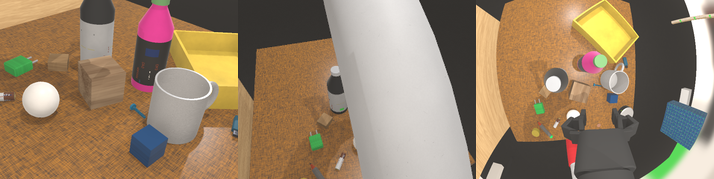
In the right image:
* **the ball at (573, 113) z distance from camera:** 0.348m
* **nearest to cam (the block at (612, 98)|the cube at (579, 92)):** The cube
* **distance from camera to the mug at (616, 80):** 0.421m
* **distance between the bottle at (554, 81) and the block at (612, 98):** 0.273m
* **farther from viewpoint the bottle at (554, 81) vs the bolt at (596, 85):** The bolt
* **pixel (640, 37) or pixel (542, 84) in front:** Pixel (542, 84)
